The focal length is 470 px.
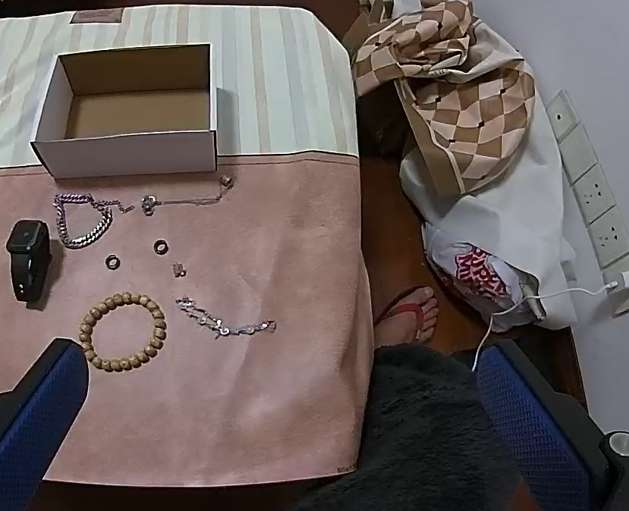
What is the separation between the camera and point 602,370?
780 millimetres

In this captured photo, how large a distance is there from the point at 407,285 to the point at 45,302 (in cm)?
71.3

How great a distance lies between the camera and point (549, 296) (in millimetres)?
754

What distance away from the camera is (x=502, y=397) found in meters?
0.102

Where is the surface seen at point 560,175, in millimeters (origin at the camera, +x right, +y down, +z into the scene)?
(494, -148, 834)

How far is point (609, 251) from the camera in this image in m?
0.751

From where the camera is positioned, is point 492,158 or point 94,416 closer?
point 94,416

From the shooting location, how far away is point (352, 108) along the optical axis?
54.0 centimetres

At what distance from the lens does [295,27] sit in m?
0.567

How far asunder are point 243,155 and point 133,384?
26.1 cm

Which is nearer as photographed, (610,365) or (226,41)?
(226,41)

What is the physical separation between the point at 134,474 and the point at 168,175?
0.979 ft

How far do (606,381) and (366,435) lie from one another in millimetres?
625

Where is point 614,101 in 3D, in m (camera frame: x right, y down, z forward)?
(0.546, -0.260, 0.683)

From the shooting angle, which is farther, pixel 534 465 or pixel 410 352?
pixel 410 352

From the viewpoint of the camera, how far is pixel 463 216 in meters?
0.865

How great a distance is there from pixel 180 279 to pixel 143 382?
104 millimetres

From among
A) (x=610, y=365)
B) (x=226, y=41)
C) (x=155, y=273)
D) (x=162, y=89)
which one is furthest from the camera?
(x=610, y=365)

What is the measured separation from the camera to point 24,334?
380 mm

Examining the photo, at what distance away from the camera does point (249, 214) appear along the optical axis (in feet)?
1.520

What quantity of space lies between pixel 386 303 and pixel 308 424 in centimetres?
55.9

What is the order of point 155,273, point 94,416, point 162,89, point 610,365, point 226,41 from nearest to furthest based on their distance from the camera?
1. point 94,416
2. point 155,273
3. point 162,89
4. point 226,41
5. point 610,365

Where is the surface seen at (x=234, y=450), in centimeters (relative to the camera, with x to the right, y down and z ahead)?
(-6.7, 17.0, 37.6)
